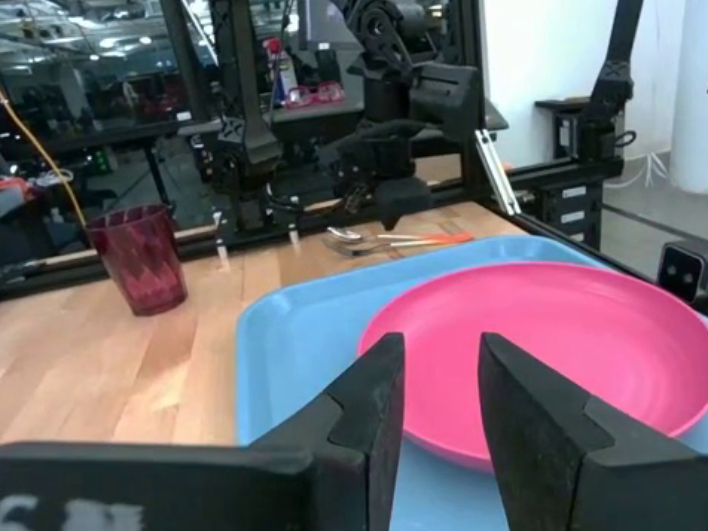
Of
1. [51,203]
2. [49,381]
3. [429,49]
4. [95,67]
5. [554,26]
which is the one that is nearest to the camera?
[49,381]

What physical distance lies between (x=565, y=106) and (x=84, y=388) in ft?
11.831

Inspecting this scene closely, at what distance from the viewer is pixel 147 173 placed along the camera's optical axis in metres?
3.663

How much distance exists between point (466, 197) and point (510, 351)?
77.4cm

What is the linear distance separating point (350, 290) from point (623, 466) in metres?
0.501

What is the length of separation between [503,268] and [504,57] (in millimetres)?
3262

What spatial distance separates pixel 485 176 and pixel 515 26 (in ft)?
9.554

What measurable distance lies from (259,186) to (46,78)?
3623mm

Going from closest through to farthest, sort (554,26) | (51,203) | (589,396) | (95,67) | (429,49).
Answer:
(589,396)
(429,49)
(51,203)
(554,26)
(95,67)

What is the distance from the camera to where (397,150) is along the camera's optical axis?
22.75 inches

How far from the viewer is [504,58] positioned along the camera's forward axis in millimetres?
3245

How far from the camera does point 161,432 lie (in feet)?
1.268

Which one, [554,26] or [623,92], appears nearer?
[623,92]

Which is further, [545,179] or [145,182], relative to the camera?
[145,182]

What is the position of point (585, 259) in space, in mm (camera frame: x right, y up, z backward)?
(243, 6, -484)

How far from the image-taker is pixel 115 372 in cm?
48.3

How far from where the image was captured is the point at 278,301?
524 mm

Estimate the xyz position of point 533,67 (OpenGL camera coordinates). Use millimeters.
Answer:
(1256, 1383, -3266)

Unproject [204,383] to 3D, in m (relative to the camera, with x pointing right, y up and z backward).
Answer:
(-0.132, -0.105, -0.442)

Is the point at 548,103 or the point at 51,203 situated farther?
the point at 548,103

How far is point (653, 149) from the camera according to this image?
3356 millimetres

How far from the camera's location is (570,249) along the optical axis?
0.512m

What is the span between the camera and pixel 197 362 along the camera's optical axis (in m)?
0.479
